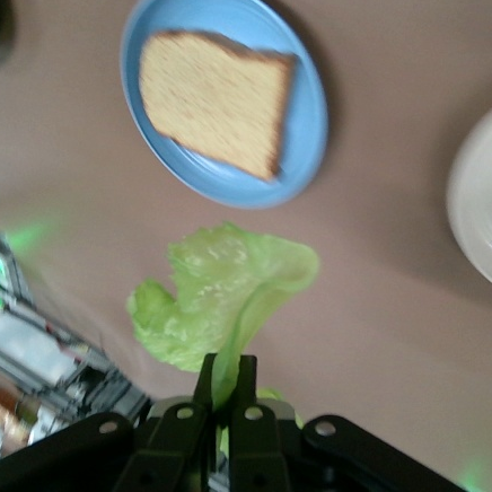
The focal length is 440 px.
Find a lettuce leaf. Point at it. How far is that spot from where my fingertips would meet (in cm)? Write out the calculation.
Where the fingertips would meet: at (232, 381), depth ≈ 16.4 cm
Lettuce leaf: at (222, 295), depth ≈ 13.6 cm
Forward = object depth - fingertip depth = 13.6 - 16.4 = -2.8 cm
Right of the fingertips ≈ -0.1 cm
Down from the fingertips ≈ -3.7 cm
Straight-line distance = √(forward² + right² + down²) = √((-2.8)² + (-0.1)² + (-3.7)²) = 4.6 cm
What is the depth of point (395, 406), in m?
0.556
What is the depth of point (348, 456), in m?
0.098
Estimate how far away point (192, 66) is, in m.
0.362
